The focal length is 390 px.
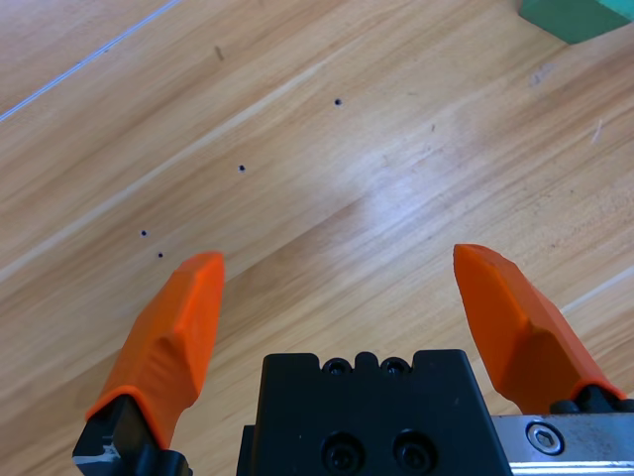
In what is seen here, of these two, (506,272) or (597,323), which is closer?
(506,272)

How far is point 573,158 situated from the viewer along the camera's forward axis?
243 mm

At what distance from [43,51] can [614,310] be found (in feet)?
1.280

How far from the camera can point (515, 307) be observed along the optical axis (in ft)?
0.327

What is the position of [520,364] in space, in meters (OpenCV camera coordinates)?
(0.053, 0.032, 0.100)

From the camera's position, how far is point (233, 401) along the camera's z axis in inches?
10.15

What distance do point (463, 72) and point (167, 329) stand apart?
216mm

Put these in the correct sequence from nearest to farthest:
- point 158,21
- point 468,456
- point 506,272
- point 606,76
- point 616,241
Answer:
point 468,456 < point 506,272 < point 158,21 < point 606,76 < point 616,241

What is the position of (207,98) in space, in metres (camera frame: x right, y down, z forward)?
(-0.061, -0.080, 0.218)

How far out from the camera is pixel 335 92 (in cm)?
22.3

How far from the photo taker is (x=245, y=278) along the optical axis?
9.50 inches

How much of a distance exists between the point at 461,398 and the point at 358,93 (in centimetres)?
19.1

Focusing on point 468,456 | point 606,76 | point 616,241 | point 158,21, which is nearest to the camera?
point 468,456

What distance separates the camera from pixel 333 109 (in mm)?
225

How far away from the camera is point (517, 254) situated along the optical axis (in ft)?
0.831

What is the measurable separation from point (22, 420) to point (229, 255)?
17.3 cm

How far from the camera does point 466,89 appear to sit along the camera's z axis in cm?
22.9

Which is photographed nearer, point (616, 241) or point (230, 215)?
point (230, 215)

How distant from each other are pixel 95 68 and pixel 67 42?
18 mm

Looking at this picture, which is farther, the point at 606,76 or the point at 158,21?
the point at 606,76

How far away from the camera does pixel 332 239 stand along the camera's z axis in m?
0.241

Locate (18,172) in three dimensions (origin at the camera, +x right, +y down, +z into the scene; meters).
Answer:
(-0.168, -0.039, 0.218)

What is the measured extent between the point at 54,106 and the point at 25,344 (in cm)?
14.5
